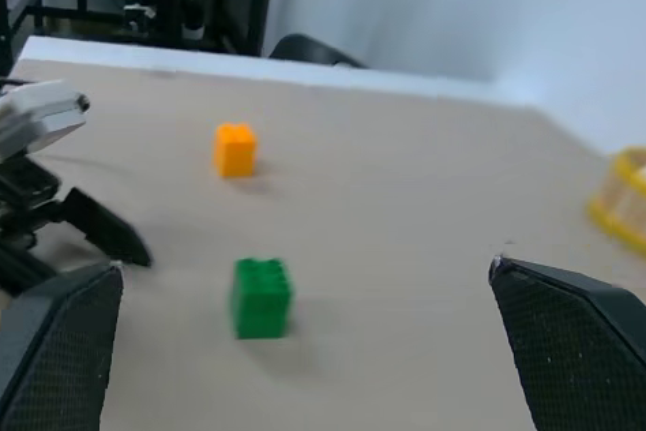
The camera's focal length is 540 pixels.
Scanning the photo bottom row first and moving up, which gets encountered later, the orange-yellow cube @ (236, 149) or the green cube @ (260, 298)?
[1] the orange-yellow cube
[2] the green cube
1
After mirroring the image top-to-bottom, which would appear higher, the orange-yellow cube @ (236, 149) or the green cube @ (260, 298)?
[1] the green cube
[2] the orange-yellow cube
1
